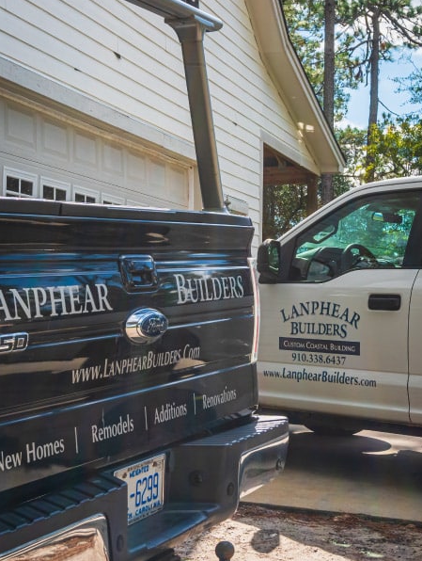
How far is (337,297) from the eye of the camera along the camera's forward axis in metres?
5.90

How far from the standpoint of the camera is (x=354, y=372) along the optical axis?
5857mm

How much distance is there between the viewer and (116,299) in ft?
8.90

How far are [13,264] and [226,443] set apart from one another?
1264mm

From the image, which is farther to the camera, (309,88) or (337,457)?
(309,88)

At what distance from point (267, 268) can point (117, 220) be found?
336cm

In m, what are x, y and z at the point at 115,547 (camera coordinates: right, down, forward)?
(-0.29, 0.81, 2.56)

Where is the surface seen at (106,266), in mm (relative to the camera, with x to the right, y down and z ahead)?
(-337, -44, 2709)

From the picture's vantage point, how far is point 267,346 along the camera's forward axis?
6.21 meters

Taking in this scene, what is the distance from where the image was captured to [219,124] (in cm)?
1119

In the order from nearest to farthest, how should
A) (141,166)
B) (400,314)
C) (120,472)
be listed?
(120,472)
(400,314)
(141,166)

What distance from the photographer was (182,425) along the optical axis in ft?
10.3

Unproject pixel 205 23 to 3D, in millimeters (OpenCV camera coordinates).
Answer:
(-27, -1236, 4041)

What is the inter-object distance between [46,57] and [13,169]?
112 centimetres

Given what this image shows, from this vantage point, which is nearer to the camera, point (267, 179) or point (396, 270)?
point (396, 270)

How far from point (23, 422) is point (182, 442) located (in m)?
0.94

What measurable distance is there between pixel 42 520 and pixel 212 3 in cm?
1001

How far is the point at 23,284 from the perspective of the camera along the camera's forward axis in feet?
7.75

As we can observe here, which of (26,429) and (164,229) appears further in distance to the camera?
(164,229)

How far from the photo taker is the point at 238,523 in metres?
4.88

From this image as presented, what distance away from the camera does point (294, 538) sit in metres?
4.62

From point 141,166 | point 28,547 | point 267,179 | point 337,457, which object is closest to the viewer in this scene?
point 28,547

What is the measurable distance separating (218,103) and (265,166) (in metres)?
4.66
